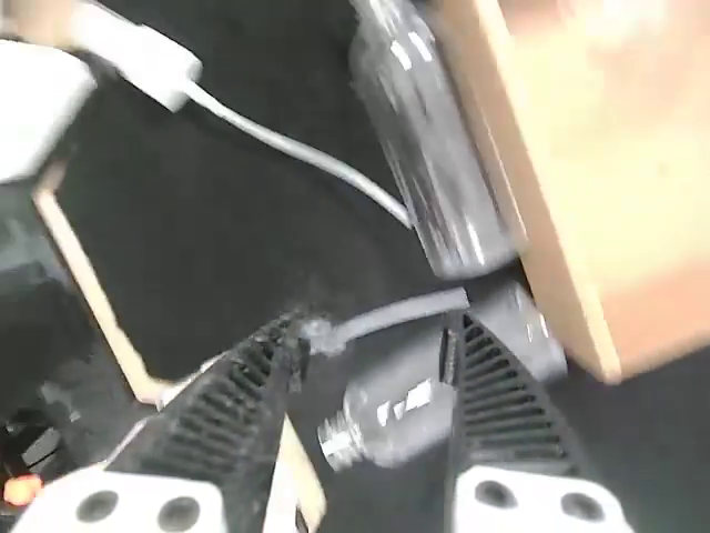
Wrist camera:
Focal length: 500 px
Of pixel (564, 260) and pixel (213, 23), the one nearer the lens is pixel (564, 260).
